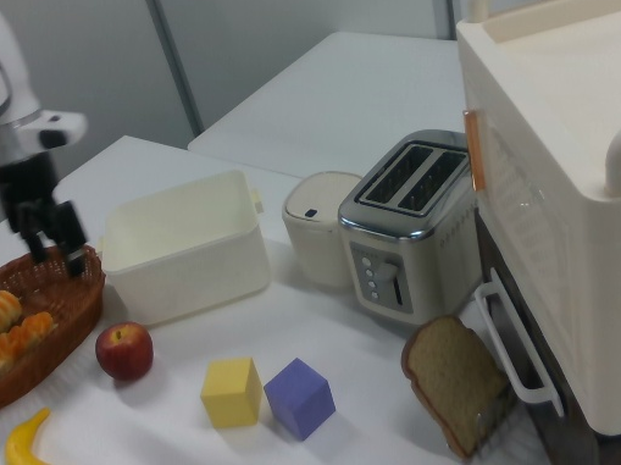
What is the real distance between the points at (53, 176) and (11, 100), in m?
0.114
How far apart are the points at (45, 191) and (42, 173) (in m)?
0.022
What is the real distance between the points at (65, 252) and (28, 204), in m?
0.079
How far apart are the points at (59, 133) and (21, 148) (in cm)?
4.7
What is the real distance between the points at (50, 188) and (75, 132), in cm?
8.6
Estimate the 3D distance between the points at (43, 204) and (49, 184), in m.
0.026
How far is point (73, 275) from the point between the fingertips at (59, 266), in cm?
5.1
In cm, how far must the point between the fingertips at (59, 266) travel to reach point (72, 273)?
5.1
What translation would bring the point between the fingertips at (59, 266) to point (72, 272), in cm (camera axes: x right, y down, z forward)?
3.1, 0.3, -4.0
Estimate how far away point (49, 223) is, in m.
0.945
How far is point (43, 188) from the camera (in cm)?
92.6
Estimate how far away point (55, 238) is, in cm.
93.9
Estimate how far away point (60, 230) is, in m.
0.919
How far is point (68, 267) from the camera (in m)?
0.954
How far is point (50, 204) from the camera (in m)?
0.938
